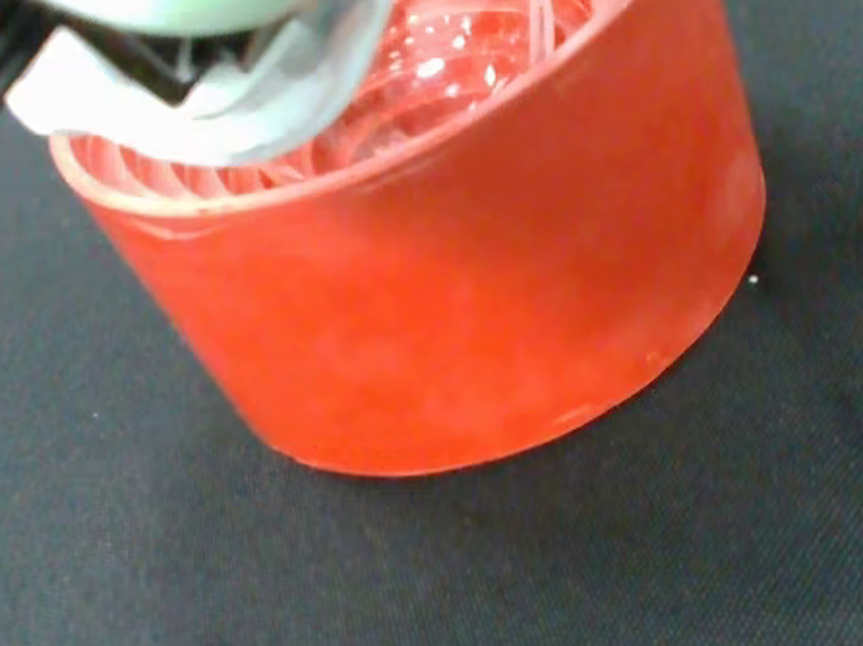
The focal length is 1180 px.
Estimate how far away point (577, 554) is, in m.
0.150
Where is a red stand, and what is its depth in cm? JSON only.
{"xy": [442, 279], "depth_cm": 14.0}
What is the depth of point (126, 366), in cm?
21.1
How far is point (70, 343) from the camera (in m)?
0.222
